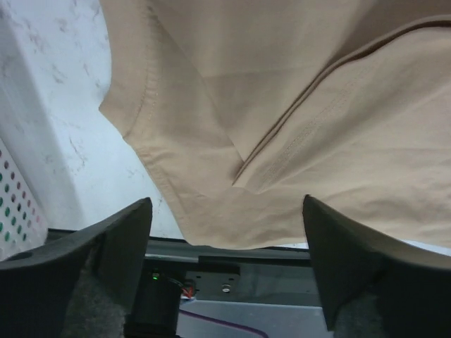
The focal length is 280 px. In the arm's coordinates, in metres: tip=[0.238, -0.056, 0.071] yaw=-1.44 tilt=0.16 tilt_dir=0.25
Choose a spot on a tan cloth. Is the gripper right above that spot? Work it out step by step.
Tan cloth: at (251, 105)
Spot straight below the gripper: (228, 137)
Gap right in the picture: about 0.014 m
Gap up in the picture: about 0.025 m
Picture right, in the arm's axes = (cos(yaw), sin(yaw)) = (cos(-1.44), sin(-1.44)) = (0.130, -0.991)
Picture up, in the arm's axes = (-sin(yaw), cos(yaw)) = (0.991, 0.130)
Move = gap right * picture right + gap up * picture up = 0.014 * (0.130, -0.991) + 0.025 * (0.991, 0.130) = (0.027, -0.011) m
Target = tip + move = (0.238, -0.056) + (0.027, -0.011) = (0.265, -0.067) m
Length of the move = sqrt(0.027^2 + (-0.011)^2) = 0.029 m
Lined up (within 0.02 m)? 0.029 >= 0.02, so no
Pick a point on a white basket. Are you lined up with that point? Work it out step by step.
White basket: at (24, 227)
Spot straight below the gripper: (228, 137)
Gap right in the picture: about -0.163 m
Gap up in the picture: about -0.064 m
Picture right, in the arm's axes = (cos(yaw), sin(yaw)) = (cos(-1.44), sin(-1.44)) = (0.130, -0.991)
Picture up, in the arm's axes = (-sin(yaw), cos(yaw)) = (0.991, 0.130)
Move = gap right * picture right + gap up * picture up = -0.163 * (0.130, -0.991) + (-0.064) * (0.991, 0.130) = (-0.085, 0.153) m
Target = tip + move = (0.238, -0.056) + (-0.085, 0.153) = (0.153, 0.097) m
Length of the move = sqrt((-0.085)^2 + 0.153^2) = 0.175 m
Lined up (within 0.02 m)? 0.175 >= 0.02, so no
